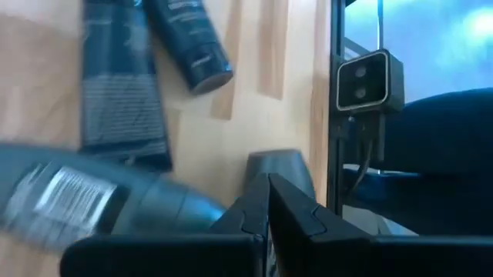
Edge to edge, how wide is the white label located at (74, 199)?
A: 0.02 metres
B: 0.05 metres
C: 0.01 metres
A
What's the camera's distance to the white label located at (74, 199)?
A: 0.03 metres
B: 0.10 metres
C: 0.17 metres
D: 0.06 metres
B
